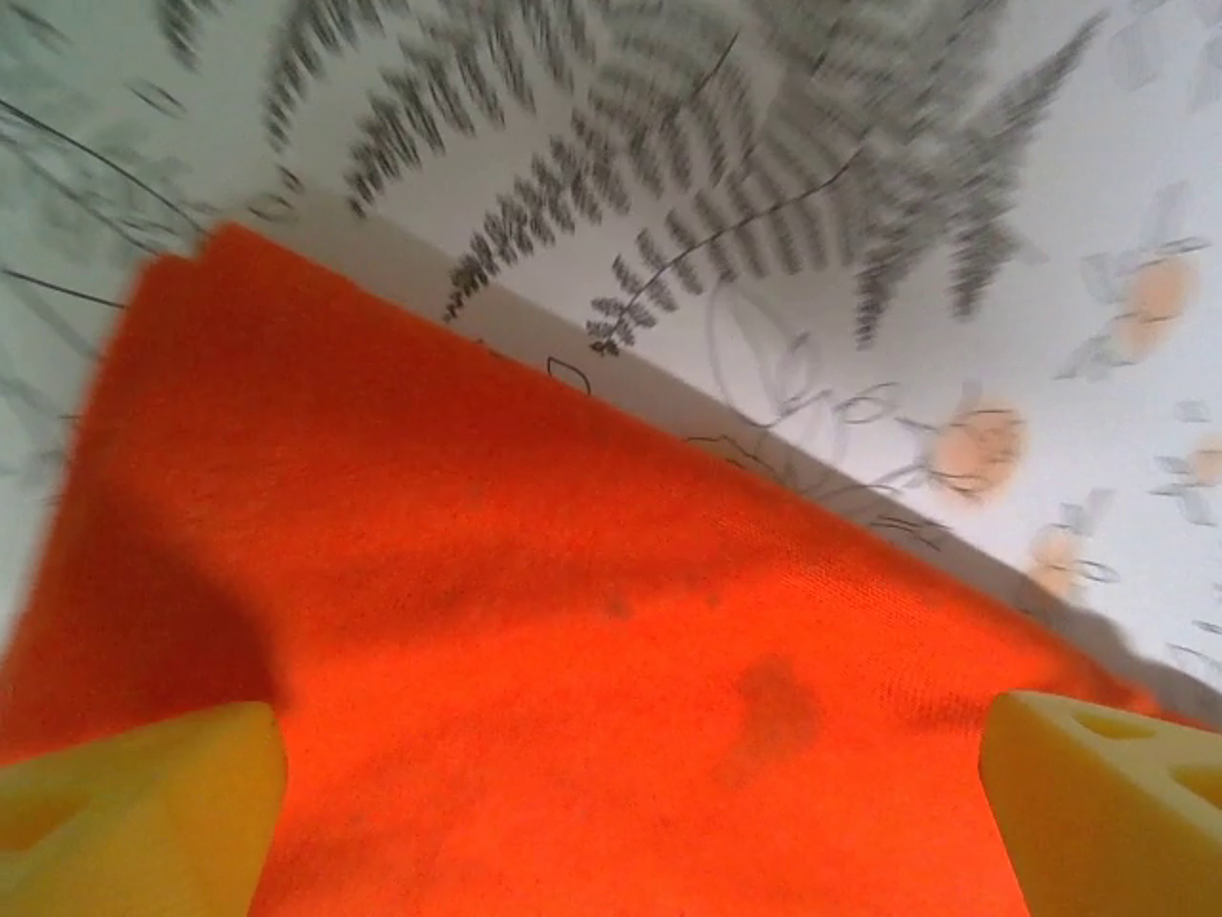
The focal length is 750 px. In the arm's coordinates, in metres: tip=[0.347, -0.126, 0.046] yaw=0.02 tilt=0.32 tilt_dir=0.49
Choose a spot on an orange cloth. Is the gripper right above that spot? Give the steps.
Orange cloth: at (579, 673)
Spot straight below the gripper: (583, 629)
Error right in the image ≈ 0.000 m
Error up in the image ≈ -0.008 m
Image right, in the arm's axes = (cos(yaw), sin(yaw)) = (cos(0.02), sin(0.02)) = (1.000, 0.020)
Image up, in the arm's axes = (-sin(yaw), cos(yaw)) = (-0.020, 1.000)
Move = error right · image right + error up · image up = 0.000 · (1.000, 0.020) + (-0.008) · (-0.020, 1.000) = (0.000, -0.008) m
New position = tip + move = (0.347, -0.126) + (0.000, -0.008) = (0.347, -0.134) m
Distance to move = √(0.000² + (-0.008)²) = 0.008 m
Lined up (within 0.02 m)? 0.008 < 0.02, so yes
